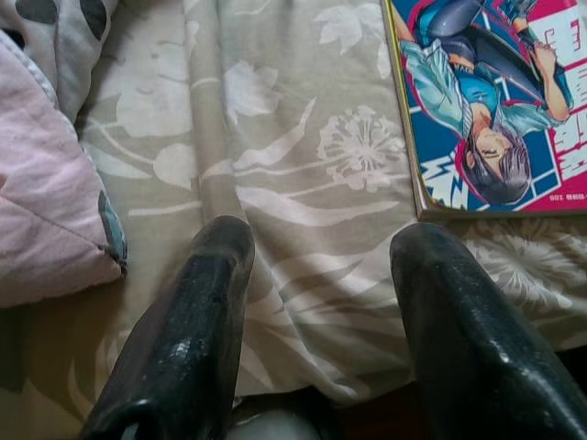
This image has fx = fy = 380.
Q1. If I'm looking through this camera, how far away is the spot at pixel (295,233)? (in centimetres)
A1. 21.6 centimetres

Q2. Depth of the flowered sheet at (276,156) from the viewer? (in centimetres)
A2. 23.1 centimetres

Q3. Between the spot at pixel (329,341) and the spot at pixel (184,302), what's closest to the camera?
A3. The spot at pixel (184,302)

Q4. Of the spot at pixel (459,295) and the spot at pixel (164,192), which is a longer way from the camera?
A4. The spot at pixel (164,192)

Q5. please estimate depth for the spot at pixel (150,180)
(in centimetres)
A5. 21.2 centimetres

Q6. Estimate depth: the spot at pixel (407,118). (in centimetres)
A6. 23.4 centimetres

